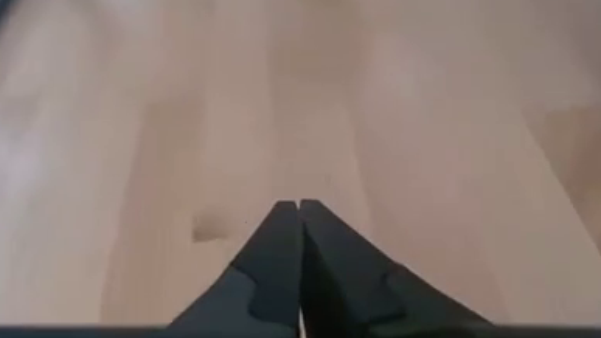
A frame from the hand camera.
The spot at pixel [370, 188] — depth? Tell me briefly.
Estimated at 27.9 centimeters.
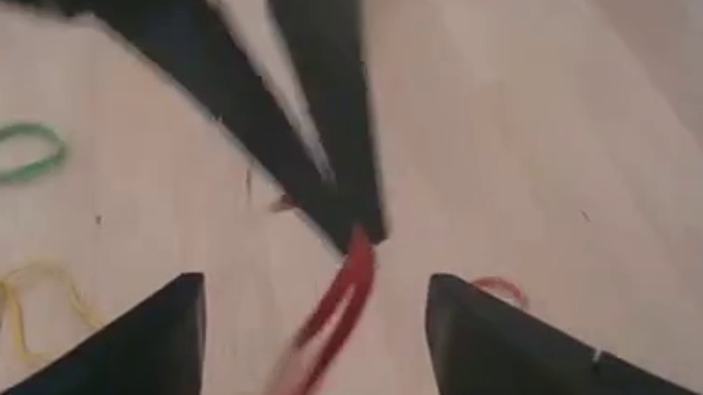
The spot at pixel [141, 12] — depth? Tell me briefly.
Estimated at 9.2 centimeters.
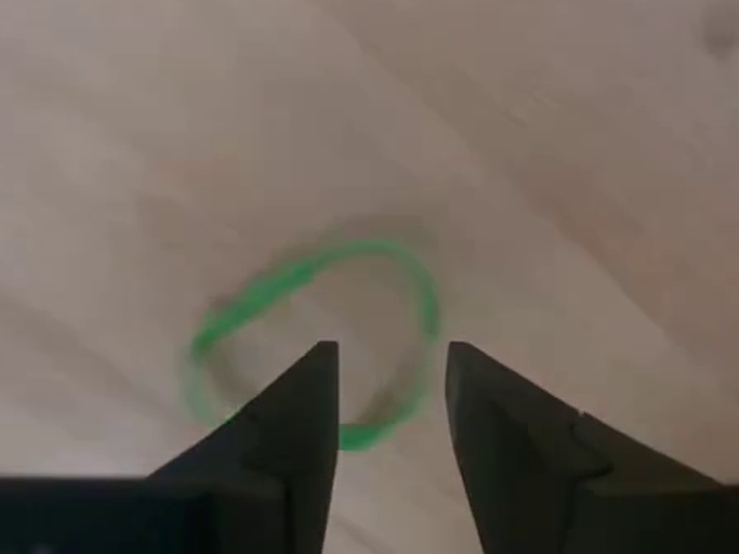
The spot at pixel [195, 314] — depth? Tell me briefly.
Estimated at 12.6 centimeters.
